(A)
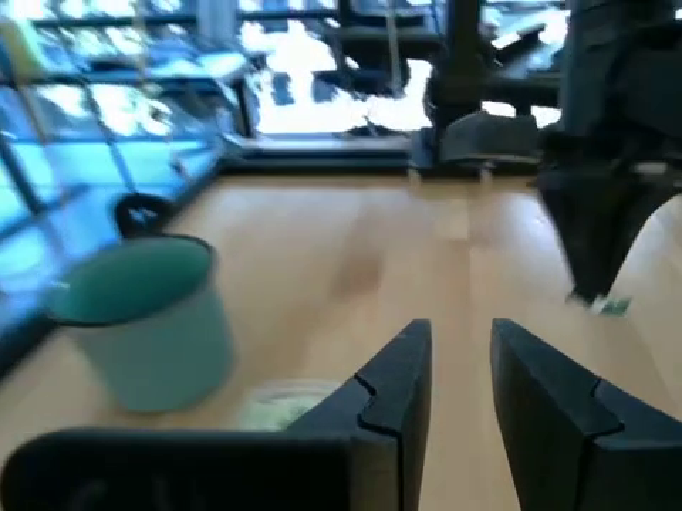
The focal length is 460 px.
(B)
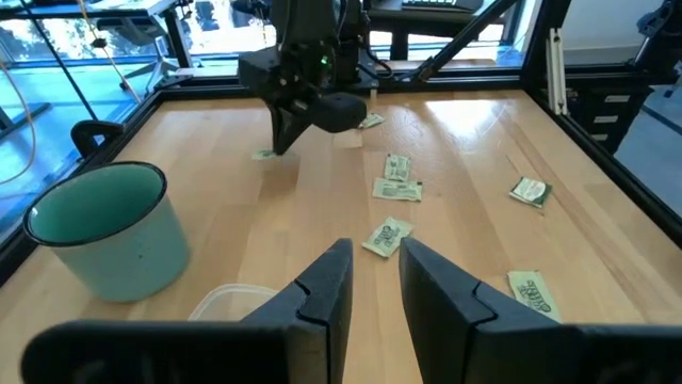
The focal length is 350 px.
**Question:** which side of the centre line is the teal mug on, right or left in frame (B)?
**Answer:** Left.

